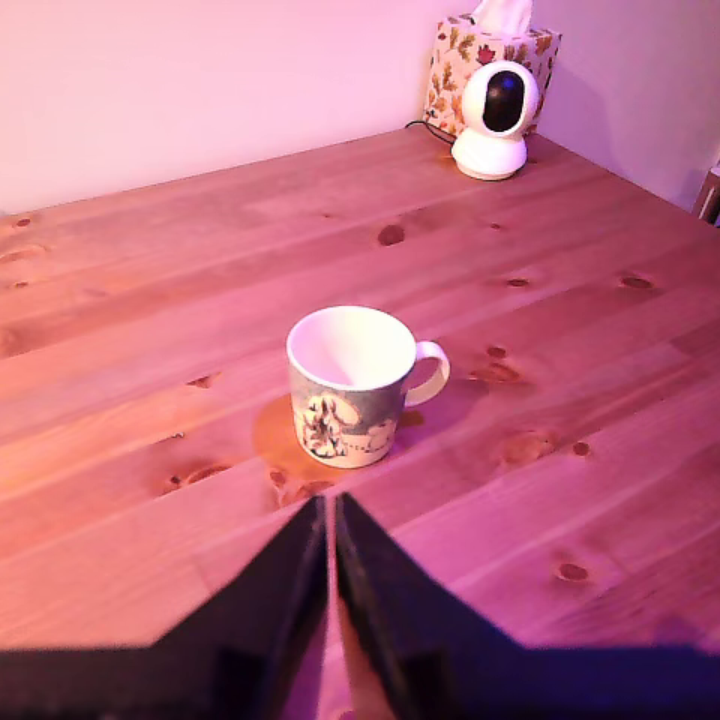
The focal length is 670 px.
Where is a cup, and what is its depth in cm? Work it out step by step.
Position in the image: (351, 353)
Endpoints: (298, 438), (398, 321)
Apparent size = sqrt((398 - 298)**2 + (438 - 321)**2) = 154 px
Real size ~ 10.3 cm
Depth = focal length * real size / apparent size = 670 * 10.3 / 154 = 44.8 cm
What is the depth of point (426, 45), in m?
0.860
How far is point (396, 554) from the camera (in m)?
0.101
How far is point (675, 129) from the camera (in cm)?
115.6
